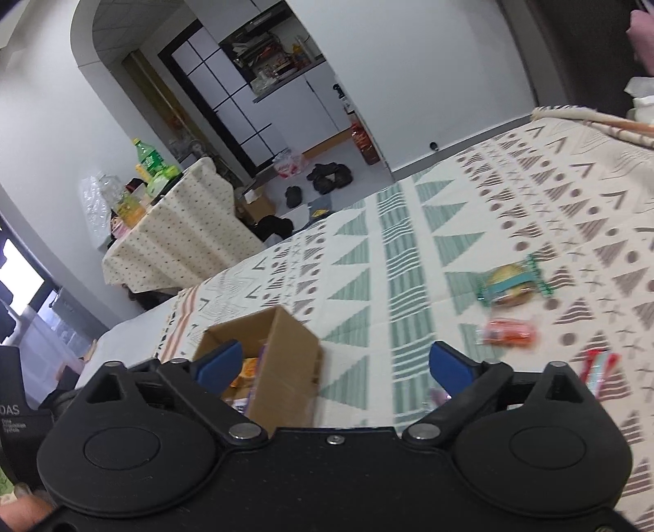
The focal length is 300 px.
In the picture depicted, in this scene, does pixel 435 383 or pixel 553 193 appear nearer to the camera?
pixel 435 383

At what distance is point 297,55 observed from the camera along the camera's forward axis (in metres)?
2.407

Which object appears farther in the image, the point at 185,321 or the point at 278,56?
the point at 278,56

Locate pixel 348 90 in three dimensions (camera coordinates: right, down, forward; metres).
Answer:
(0.062, -0.841, 1.263)

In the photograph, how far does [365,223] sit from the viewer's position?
1.850 feet

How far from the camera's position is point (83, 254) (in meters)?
1.317

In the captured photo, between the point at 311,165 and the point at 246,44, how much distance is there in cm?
147.5

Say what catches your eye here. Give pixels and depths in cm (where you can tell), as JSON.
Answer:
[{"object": "orange packet", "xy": [509, 332], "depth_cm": 25.4}, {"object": "dotted cloth", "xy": [180, 229], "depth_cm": 87.7}, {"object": "red-and-white packet", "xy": [601, 368]}, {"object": "green-wrapped burger snack", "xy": [511, 282], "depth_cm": 28.8}, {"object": "box", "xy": [282, 360], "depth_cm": 30.7}]

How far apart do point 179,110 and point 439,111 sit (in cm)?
280.1

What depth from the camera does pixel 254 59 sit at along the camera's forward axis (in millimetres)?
2404

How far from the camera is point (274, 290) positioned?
23.33 inches

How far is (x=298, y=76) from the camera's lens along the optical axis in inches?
86.62

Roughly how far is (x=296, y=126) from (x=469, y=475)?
2.837 m

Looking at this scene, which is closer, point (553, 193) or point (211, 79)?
point (553, 193)

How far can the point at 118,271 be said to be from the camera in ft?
2.748

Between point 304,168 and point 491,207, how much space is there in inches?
90.71

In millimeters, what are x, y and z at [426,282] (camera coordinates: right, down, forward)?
(117, 17, 381)

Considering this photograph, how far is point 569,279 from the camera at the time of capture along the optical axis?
0.851 feet
